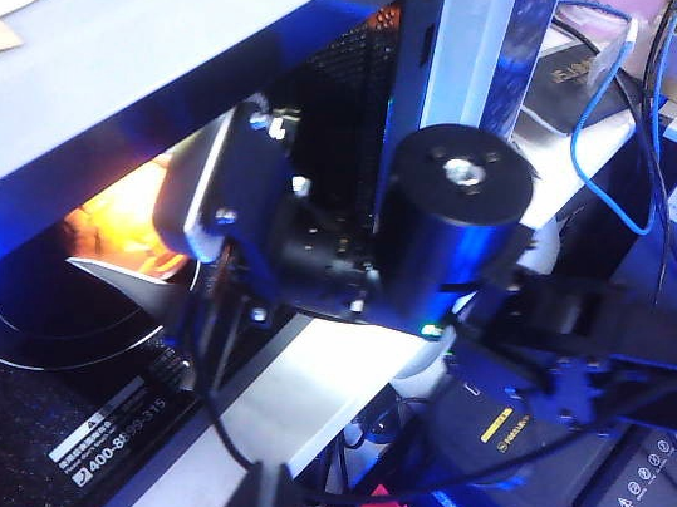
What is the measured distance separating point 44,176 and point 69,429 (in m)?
0.224

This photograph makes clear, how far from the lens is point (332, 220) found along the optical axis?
0.954 feet

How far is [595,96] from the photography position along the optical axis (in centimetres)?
49.5

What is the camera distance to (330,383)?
1.319 feet

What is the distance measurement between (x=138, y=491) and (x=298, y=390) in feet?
0.398

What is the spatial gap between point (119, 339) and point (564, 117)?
1.421ft

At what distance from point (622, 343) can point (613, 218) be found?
471 mm

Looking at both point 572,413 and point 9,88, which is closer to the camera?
point 9,88

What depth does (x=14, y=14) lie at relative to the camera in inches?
6.44

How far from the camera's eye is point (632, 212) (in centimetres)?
63.0

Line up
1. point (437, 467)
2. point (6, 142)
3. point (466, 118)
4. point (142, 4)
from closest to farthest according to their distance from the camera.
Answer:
1. point (6, 142)
2. point (142, 4)
3. point (466, 118)
4. point (437, 467)

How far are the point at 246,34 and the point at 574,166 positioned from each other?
0.437 meters

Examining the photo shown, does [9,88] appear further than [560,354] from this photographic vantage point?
No

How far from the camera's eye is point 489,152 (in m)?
0.248

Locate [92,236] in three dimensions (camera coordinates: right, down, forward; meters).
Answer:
(-0.126, -0.009, 0.290)

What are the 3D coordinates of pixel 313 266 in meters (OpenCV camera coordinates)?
(-0.013, 0.007, 0.283)

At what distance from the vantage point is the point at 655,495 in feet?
1.781

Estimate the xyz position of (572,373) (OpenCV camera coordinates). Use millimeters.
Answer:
(102, 53, 254)

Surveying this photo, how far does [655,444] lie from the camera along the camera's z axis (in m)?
0.572

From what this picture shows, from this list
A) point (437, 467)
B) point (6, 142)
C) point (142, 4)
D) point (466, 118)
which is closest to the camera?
point (6, 142)

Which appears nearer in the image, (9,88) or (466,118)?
(9,88)

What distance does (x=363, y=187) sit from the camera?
36.6 cm

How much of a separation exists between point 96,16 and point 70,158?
53 millimetres
